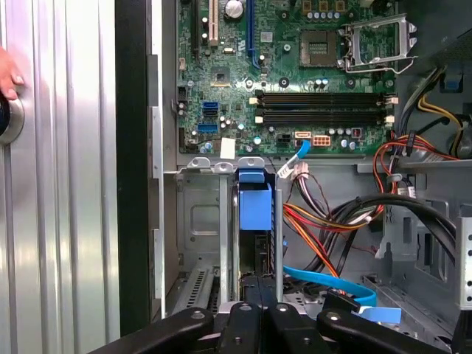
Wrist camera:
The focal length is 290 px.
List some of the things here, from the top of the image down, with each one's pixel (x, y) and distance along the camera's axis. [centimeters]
black RAM slot: [195, 12]; 32.7 cm
metal CPU socket bracket: [352, 62]; 32.6 cm
green motherboard: [266, 76]; 33.1 cm
black RAM slot: [267, 100]; 32.6 cm
black RAM slot: [271, 118]; 32.6 cm
blue flat cable: [305, 147]; 29.0 cm
blue plastic latch: [245, 175]; 18.8 cm
blue plastic latch: [255, 206]; 19.4 cm
black cable bundle: [439, 226]; 23.6 cm
blue flat cable: [365, 296]; 19.4 cm
blue plastic latch: [375, 314]; 15.1 cm

